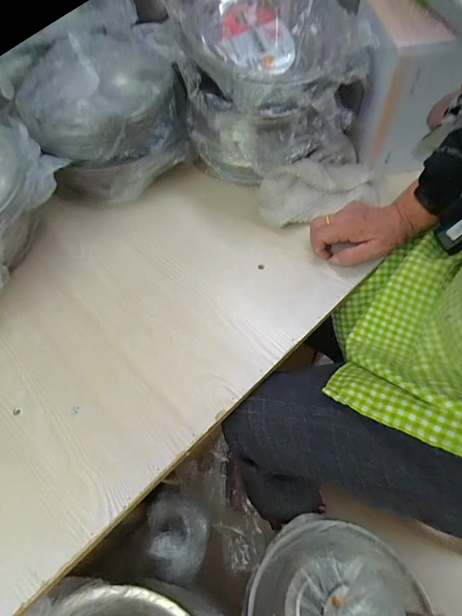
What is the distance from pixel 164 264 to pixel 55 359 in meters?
0.18

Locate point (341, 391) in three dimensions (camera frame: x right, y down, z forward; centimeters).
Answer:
(10.7, 8.0, 34.0)

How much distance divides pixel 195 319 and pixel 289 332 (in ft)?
0.38

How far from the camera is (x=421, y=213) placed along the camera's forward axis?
0.42 m

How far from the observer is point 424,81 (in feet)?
1.44

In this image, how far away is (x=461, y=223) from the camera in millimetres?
389

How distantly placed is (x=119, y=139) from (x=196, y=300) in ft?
0.80

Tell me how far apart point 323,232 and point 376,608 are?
438 mm

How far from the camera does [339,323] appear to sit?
489 mm

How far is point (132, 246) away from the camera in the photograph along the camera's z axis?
0.50m

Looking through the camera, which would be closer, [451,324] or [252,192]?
[451,324]

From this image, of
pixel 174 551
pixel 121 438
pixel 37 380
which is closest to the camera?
pixel 121 438

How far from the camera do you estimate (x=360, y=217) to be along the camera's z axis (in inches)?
17.37

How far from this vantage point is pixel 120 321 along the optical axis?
44.0 centimetres

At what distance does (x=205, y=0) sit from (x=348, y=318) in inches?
23.42

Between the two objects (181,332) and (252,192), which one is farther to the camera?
(252,192)

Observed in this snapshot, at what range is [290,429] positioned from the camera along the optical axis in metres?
0.35

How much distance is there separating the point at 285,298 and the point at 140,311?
7.25 inches

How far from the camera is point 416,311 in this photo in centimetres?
41.7

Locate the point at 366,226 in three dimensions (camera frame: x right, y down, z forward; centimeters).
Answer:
(16.7, -10.0, 43.3)

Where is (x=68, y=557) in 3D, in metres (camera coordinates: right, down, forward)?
(-0.145, 0.223, 0.314)

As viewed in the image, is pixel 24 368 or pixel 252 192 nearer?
pixel 24 368

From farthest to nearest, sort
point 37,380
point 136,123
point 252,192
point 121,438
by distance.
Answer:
point 252,192 > point 136,123 > point 37,380 > point 121,438
